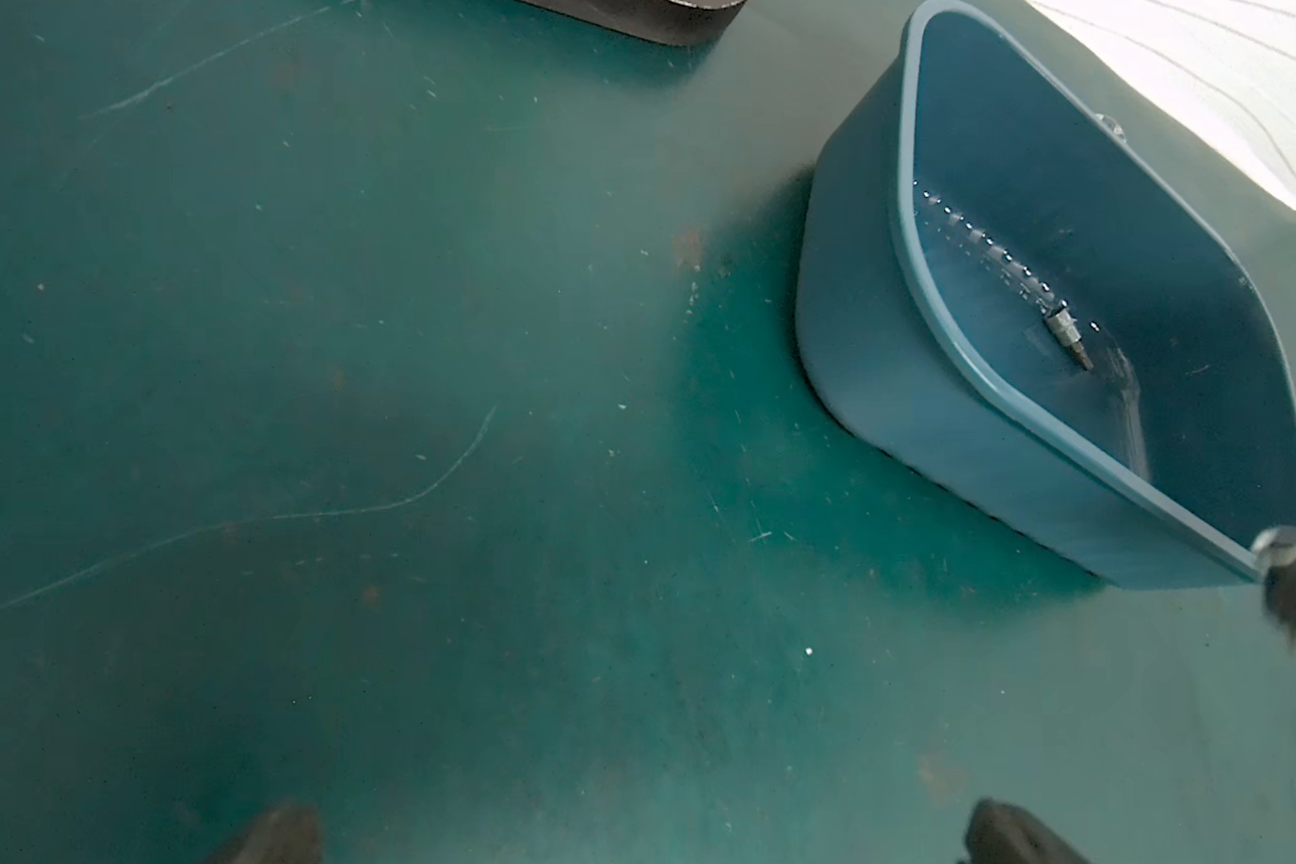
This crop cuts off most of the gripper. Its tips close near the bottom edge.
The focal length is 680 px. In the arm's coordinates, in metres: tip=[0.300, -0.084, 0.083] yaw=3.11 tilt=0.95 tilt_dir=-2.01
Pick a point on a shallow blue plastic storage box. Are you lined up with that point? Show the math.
Shallow blue plastic storage box: at (987, 206)
Spot straight below the gripper: (495, 810)
Gap right in the picture ≈ 0.202 m
Gap up in the picture ≈ 0.226 m
Picture right, in the arm's axes = (cos(yaw), sin(yaw)) = (cos(3.11), sin(3.11)) = (-1.000, 0.032)
Picture up, in the arm's axes = (-sin(yaw), cos(yaw)) = (-0.032, -1.000)
Move = gap right * picture right + gap up * picture up = 0.202 * (-1.000, 0.032) + 0.226 * (-0.032, -1.000) = (-0.209, -0.220) m
Target = tip + move = (0.300, -0.084) + (-0.209, -0.220) = (0.091, -0.304) m
Length of the move = sqrt((-0.209)^2 + (-0.220)^2) = 0.303 m
Lined up (within 0.02 m)? 0.303 >= 0.02, so no
